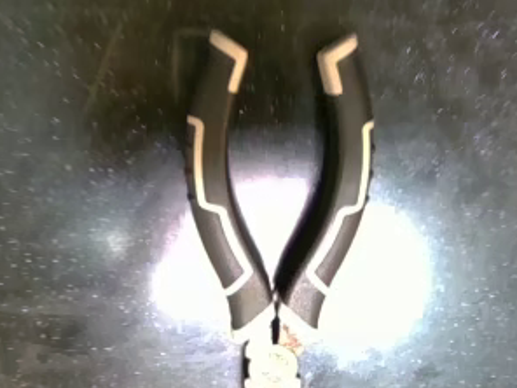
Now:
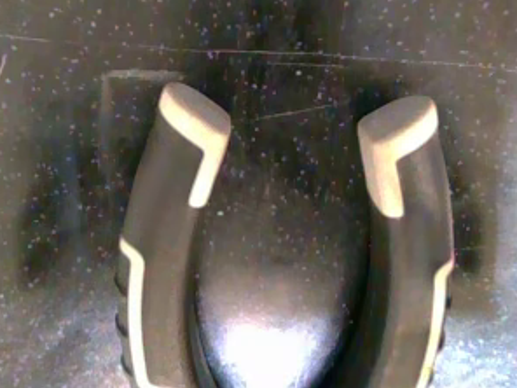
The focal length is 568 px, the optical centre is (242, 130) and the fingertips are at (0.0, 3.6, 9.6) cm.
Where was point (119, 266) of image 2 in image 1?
[187, 133]
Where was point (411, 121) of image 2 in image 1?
[343, 42]
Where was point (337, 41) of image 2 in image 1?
[302, 9]
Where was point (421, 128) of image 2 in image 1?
[348, 44]
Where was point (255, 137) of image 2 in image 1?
[260, 67]
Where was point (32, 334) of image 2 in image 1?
[128, 195]
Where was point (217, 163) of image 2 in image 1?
[242, 67]
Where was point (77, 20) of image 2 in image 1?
[160, 2]
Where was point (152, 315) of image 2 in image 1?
[208, 158]
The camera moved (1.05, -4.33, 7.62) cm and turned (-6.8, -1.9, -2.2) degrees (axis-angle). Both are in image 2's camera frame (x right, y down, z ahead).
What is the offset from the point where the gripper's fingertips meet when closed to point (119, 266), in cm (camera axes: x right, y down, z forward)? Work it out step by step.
In image 1: (187, 133)
Lens distortion: small
Without the rotation = (187, 133) rotated by (6.8, 1.9, 2.2) degrees = (207, 64)
Disparity in y = 64 - 266 = -202 px
Pixels from centre = 64 - 130 = -66 px
Depth = (focal length * move down - pixels from centre * move ahead) / disparity = (568 * (-4.33) - (-66) * 7.62) / (-202) = (-2459.44 - (-502.92)) / (-202) = -1956.52 / (-202) = 9.7 cm
Right of the camera = (x - centre x) * depth / focal length = (119 - 242) * 9.7 / 568 = -2.1 cm
Down from the camera = (y - centre y) * depth / focal length = (266 - 130) * 9.7 / 568 = 2.3 cm
From the fingertips = (right, down, depth) - fingertips = (-2.1, 2.3, 9.7) - (0.0, 3.6, 9.6) = (-2.1, -1.3, 0.1) cm
If I closed now, would that point be between the fingertips? maybe
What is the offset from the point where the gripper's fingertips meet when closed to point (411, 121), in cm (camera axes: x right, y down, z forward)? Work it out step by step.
In image 1: (343, 42)
Lens distortion: small
Without the rotation = (343, 42) rotated by (6.8, 1.9, 2.2) degrees = (370, -25)
Disparity in y = -25 - 121 = -146 px
Pixels from centre = -25 - 130 = -155 px
Depth = (focal length * move down - pixels from centre * move ahead) / disparity = (568 * (-4.33) - (-155) * 7.62) / (-146) = (-2459.44 - (-1181.1)) / (-146) = -1278.34 / (-146) = 8.8 cm
Right of the camera = (x - centre x) * depth / focal length = (411 - 242) * 8.8 / 568 = 2.6 cm
Down from the camera = (y - centre y) * depth / focal length = (121 - 130) * 8.8 / 568 = -0.1 cm
From the fingertips = (right, down, depth) - fingertips = (2.6, -0.1, 8.8) - (0.0, 3.6, 9.6) = (2.6, -3.7, -0.8) cm
If I closed now, would that point be between the fingertips? no
